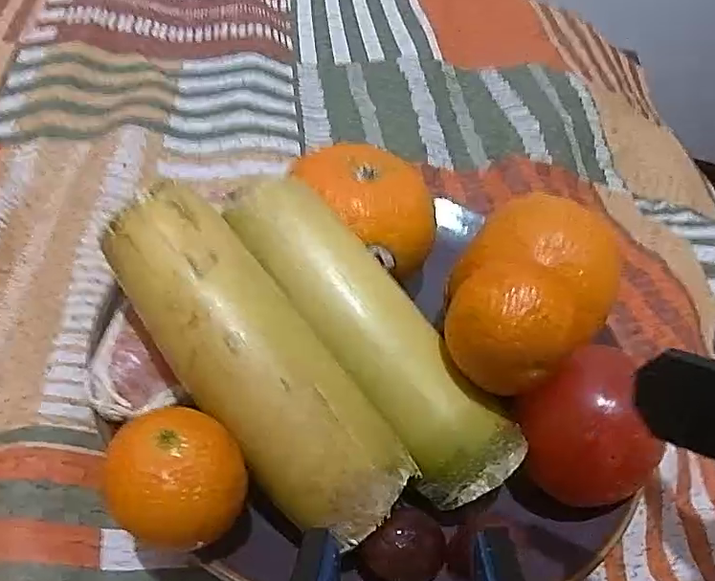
- For the point at (323, 31) and the point at (639, 450), how much farther from the camera is the first (cm)?
- 28.1cm.
- For the point at (20, 18) and the point at (486, 233), how much farther from the camera is the first (cm)?
- 15.0cm.
- What distance separates the point at (560, 47) from the camera (cm)?
- 45.7cm.
